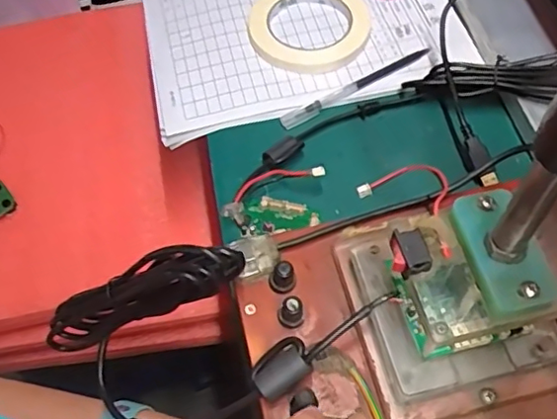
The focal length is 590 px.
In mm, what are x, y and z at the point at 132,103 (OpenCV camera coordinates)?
(-179, -130, 722)

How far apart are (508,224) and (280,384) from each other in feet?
0.462

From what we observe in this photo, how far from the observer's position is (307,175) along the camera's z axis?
0.461 m

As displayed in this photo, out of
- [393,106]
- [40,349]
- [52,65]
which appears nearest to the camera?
[393,106]

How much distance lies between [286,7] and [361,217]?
281mm

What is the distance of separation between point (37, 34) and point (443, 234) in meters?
0.655

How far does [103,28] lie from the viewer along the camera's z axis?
2.521 ft

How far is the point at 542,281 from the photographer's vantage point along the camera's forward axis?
26.9 cm

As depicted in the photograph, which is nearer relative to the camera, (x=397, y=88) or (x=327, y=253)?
(x=327, y=253)

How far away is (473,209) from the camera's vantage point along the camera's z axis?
291 mm

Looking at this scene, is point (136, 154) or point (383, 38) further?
point (136, 154)

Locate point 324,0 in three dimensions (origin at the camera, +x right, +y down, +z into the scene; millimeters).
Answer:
(44, -201, 567)

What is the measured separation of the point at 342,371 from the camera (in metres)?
0.326

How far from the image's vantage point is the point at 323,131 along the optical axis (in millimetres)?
497

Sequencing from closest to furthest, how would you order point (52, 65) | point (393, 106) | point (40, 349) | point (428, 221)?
1. point (428, 221)
2. point (393, 106)
3. point (40, 349)
4. point (52, 65)

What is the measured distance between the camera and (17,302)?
59.2 cm

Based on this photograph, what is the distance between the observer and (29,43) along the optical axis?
758 mm

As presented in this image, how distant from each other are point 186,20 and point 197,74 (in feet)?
0.216

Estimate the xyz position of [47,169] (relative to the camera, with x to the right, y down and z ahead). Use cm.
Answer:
(-26.2, -4.5, 66.7)

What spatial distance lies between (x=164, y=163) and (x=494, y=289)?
466mm

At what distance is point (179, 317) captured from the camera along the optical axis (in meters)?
0.632

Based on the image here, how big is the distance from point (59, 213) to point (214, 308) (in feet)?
0.665

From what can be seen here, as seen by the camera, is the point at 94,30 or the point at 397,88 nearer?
the point at 397,88
